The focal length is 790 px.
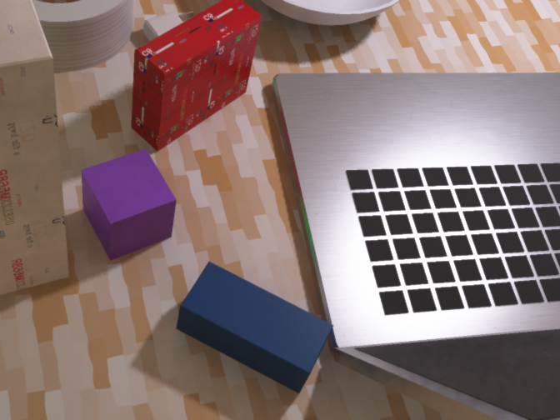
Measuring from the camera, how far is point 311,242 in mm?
510

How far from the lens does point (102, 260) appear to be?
48.7 cm

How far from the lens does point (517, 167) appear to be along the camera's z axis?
579 mm

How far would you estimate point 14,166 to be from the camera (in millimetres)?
372

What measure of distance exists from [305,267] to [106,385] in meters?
0.146

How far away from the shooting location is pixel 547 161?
58.8 centimetres

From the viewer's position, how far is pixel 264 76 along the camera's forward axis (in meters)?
0.601

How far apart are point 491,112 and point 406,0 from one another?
0.462 ft

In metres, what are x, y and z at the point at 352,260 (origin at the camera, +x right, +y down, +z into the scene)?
(0.047, 0.032, 0.507)

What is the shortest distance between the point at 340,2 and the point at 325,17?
0.073m

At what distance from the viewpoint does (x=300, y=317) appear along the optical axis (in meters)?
0.456

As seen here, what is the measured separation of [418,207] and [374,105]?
93 mm

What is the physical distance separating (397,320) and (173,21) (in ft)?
0.922

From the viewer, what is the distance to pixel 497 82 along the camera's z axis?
0.626 meters

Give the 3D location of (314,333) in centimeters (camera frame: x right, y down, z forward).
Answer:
(2.0, 7.1, 45.2)

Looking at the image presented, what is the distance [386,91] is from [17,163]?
0.312 metres

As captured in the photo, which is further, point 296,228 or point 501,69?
point 501,69

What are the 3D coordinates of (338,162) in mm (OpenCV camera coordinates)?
(41, -33, 550)

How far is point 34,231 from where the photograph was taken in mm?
422
